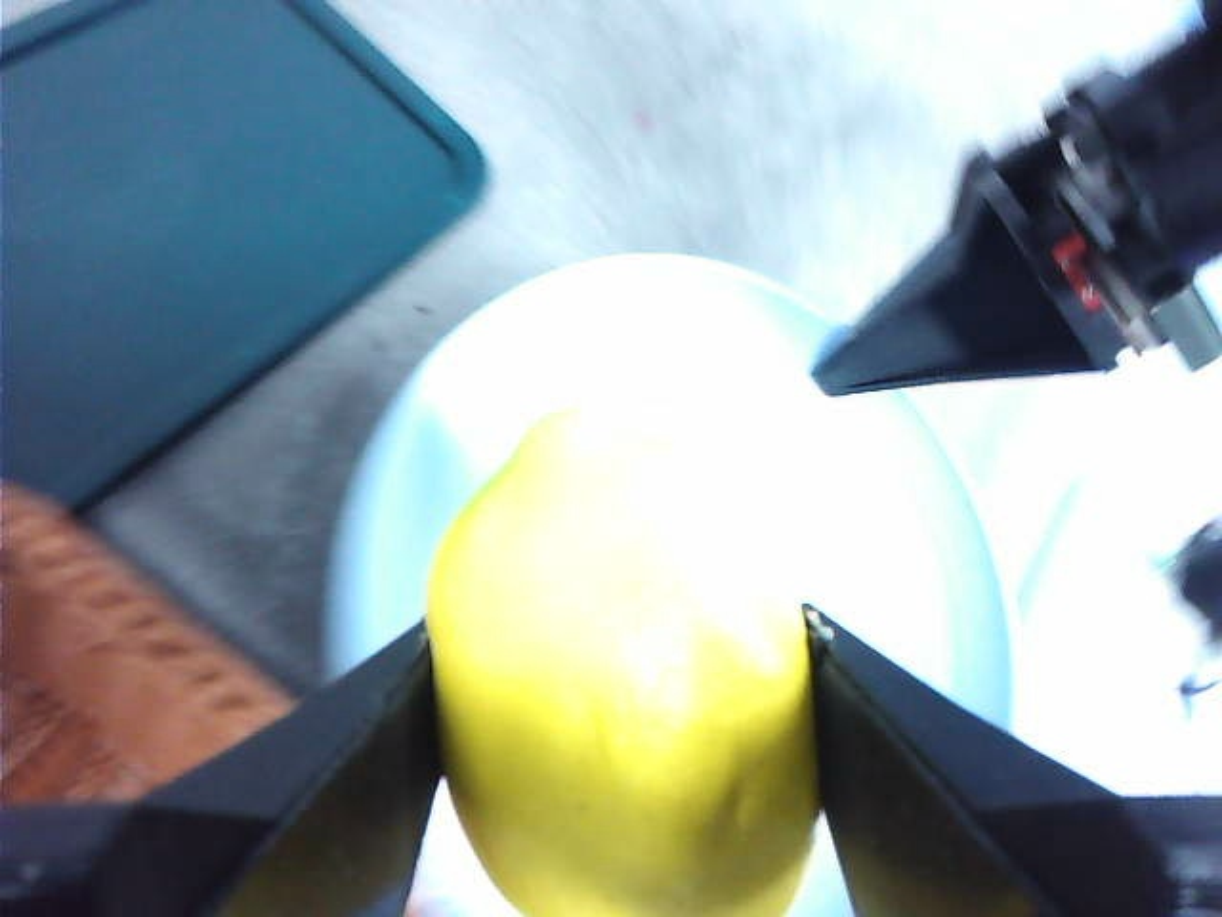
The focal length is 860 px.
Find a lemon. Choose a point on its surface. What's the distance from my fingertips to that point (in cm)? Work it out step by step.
Where the fingertips would meet: pixel (624, 634), depth: about 13.3 cm
Lemon: pixel (617, 631), depth: about 9.9 cm
Ahead = object depth - fingertip depth = 9.9 - 13.3 = -3.4 cm
Right of the fingertips: about -0.1 cm
Down from the fingertips: about -0.7 cm
Distance = sqrt(ahead^2 + right^2 + down^2) = sqrt((-3.4)^2 + (-0.1)^2 + (-0.7)^2) = 3.5 cm
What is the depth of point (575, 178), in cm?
40.9
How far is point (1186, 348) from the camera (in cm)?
22.1
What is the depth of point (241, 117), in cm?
35.8
